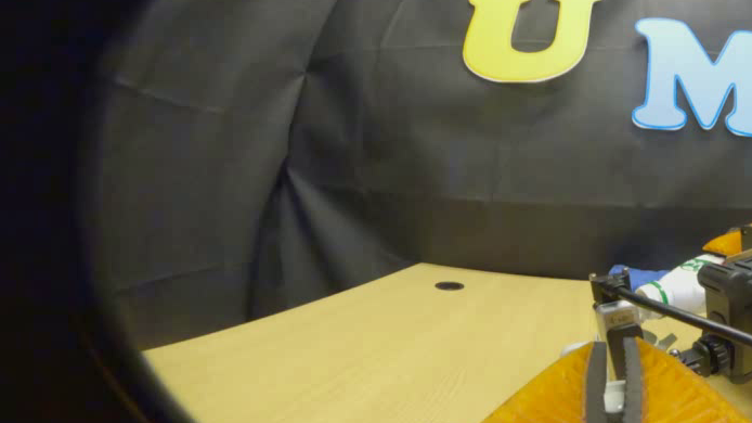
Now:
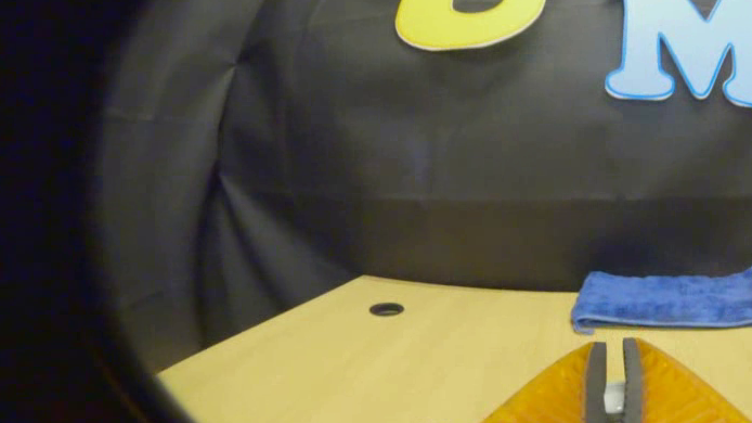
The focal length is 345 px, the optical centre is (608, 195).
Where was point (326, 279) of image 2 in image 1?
[385, 264]
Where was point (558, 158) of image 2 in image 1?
[594, 173]
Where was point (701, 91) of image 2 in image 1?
[707, 123]
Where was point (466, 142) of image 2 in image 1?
[522, 157]
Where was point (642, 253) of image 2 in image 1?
[656, 250]
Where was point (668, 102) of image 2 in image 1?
[681, 132]
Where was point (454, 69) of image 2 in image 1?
[512, 97]
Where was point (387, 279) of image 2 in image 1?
[441, 266]
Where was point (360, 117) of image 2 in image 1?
[431, 131]
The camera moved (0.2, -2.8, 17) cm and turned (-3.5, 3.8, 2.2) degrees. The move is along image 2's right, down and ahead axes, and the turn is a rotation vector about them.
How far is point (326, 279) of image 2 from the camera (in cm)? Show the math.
Match in image 1: (385, 264)
Lens distortion: too large to triangulate
Depth by eye ~ 55.6 cm
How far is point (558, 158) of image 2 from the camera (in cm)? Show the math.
Match in image 1: (594, 173)
Lens distortion: small
Corrected for the turn = (594, 173) rotated by (3.5, -3.8, -2.2) degrees = (570, 153)
Shift in x = 570 - 558 = 12 px
Pixels from centre = 570 - 608 = -38 px
Depth = (focal length * move right - pixels from centre * move ahead) / shift = (345 * 0.2 - (-38) * 17) / 12 = (69 - (-646)) / 12 = 715 / 12 = 59.6 cm
